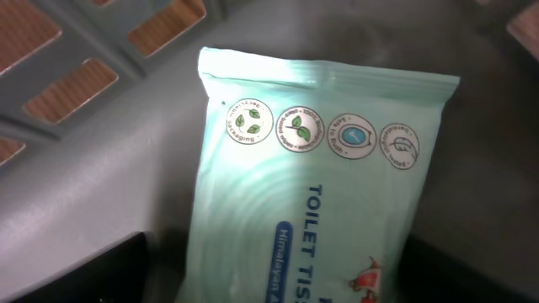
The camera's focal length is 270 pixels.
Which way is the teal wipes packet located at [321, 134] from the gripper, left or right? The answer is right.
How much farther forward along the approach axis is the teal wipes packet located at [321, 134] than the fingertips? That'd be 0.7 in.
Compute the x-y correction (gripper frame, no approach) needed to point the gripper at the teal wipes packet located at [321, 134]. It's 0.7 in right and 1.4 in up in the gripper's frame.
